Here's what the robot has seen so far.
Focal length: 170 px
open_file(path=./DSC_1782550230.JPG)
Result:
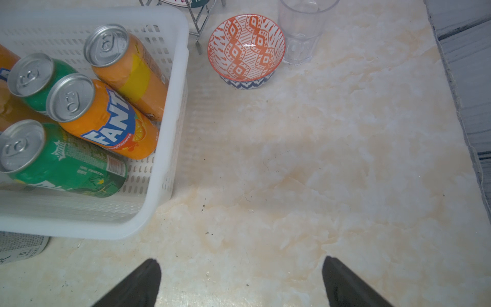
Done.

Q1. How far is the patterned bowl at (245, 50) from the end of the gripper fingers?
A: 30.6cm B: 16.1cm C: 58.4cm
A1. A

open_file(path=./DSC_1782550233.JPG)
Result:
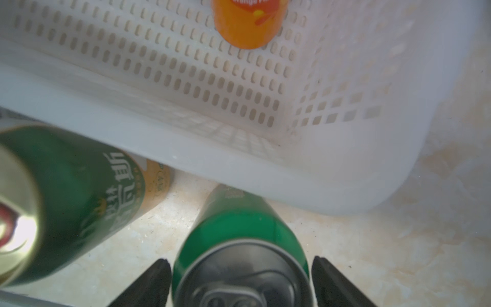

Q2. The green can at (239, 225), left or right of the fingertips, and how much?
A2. 0.2cm to the left

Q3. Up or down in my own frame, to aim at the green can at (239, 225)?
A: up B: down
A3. A

